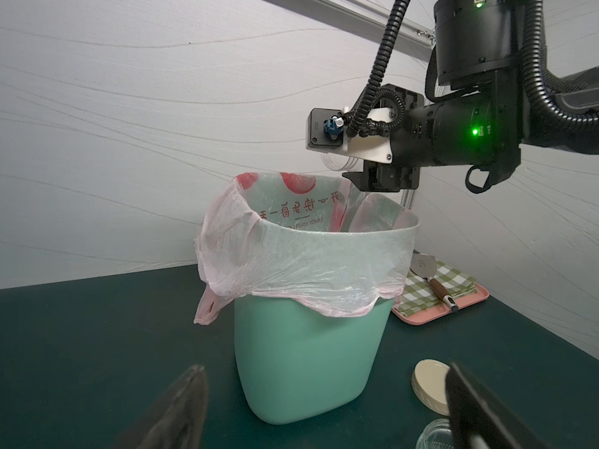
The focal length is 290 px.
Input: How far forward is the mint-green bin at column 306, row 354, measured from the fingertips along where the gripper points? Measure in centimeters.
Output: About 15.6 cm.
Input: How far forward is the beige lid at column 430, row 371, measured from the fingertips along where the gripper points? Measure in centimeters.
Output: About 24.3 cm.
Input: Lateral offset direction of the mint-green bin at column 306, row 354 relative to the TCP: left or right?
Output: Left.
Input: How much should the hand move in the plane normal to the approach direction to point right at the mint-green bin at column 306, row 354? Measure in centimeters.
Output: Left: 2.1 cm and down: 17.3 cm.
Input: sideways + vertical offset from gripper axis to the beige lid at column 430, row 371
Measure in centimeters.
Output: Right: 16.7 cm and down: 31.4 cm.
